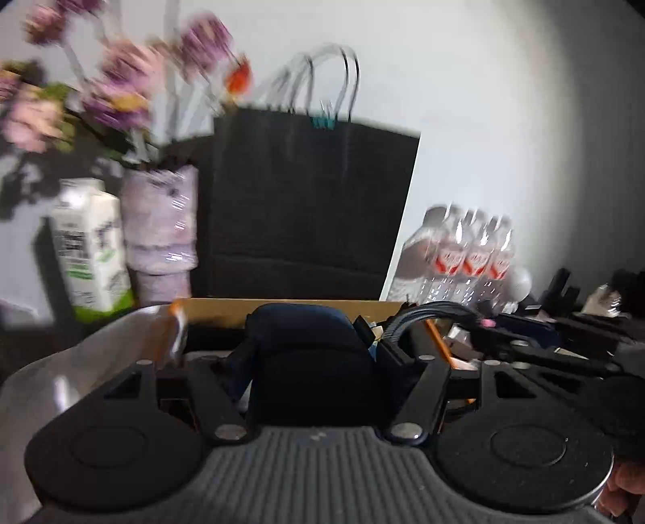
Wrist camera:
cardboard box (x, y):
(221, 312)
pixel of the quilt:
Not in this picture
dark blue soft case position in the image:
(306, 334)
